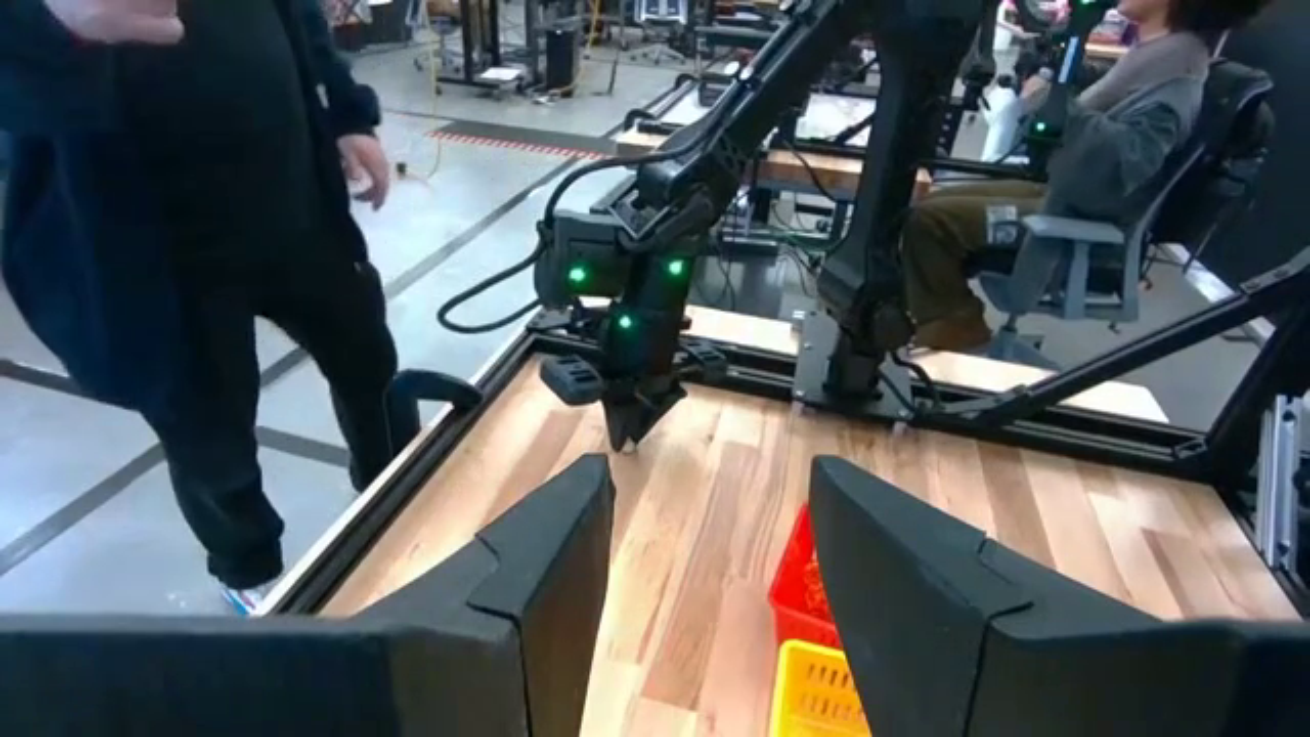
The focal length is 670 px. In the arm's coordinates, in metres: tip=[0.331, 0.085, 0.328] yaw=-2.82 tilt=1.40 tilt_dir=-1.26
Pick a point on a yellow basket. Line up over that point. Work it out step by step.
Yellow basket: at (815, 699)
Where the gripper would land: below the picture
Offset right in the picture ≈ 0.105 m
Offset up in the picture ≈ 0.178 m
Picture right, in the arm's axes = (cos(yaw), sin(yaw)) = (cos(-2.82), sin(-2.82)) = (-0.949, -0.316)
Picture up, in the arm's axes = (-sin(yaw), cos(yaw)) = (0.316, -0.949)
Move = offset right × picture right + offset up × picture up = 0.105 × (-0.949, -0.316) + 0.178 × (0.316, -0.949) = (-0.043, -0.202) m
New position = tip + move = (0.331, 0.085) + (-0.043, -0.202) = (0.288, -0.117) m
Length of the move = √((-0.043)² + (-0.202)²) = 0.207 m
Lined up before moving (within 0.02 m)? 0.207 ≥ 0.02, so no
